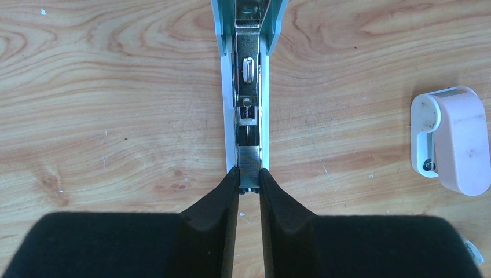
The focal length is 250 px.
What left-right shift would put the TCP in line with the small pink stapler at <449, 125>? Give it in cm.
right by 11.9 cm
The small pink stapler at <449, 125>: how far in front of the fingers, along the direction the hand points? Give it in cm.
2.3 cm
